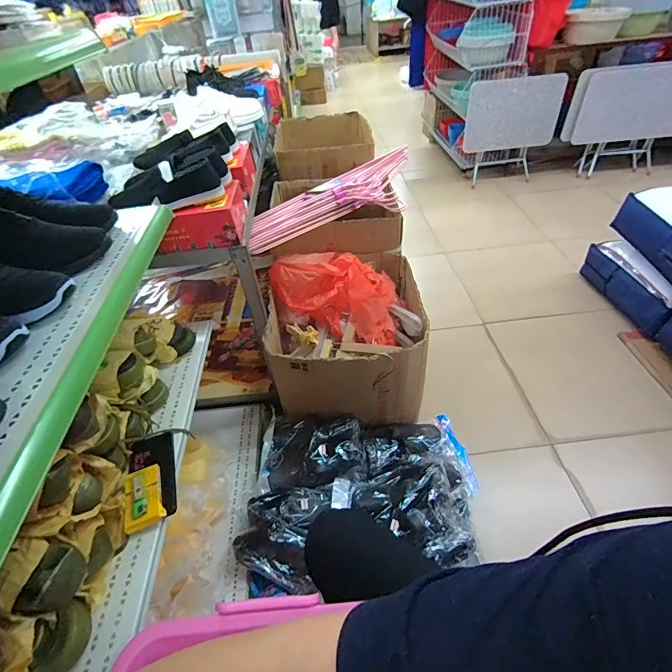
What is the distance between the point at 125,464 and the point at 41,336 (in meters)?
0.29

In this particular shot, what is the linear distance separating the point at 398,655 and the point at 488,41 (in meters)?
2.86

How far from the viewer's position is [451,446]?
110.7 cm

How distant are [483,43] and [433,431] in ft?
7.58

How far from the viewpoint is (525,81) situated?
2203mm

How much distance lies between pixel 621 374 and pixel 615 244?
619 mm

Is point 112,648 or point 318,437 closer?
point 112,648

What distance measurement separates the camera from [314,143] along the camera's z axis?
169.4cm

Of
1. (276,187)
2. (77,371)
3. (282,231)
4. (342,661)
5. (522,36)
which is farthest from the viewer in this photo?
(522,36)

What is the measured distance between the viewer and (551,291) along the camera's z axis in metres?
1.90

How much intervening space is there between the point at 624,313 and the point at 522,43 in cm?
167.2

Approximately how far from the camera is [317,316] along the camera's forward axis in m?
1.13

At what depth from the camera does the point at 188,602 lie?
78.2cm

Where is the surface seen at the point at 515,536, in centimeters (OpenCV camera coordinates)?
(53.9, 60.3, 112.7)

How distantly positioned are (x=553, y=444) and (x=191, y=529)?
3.626 feet

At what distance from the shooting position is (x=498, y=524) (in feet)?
3.78

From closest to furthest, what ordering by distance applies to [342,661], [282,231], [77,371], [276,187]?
[342,661]
[77,371]
[282,231]
[276,187]

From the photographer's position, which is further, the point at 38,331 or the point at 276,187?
the point at 276,187

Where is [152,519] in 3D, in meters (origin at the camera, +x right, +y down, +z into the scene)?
(-0.299, 0.299, 0.609)

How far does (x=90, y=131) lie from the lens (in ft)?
3.04

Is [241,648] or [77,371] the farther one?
[77,371]

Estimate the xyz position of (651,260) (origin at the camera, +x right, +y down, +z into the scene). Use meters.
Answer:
(1.214, -0.289, 1.444)

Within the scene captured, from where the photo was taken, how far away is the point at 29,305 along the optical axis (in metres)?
0.51
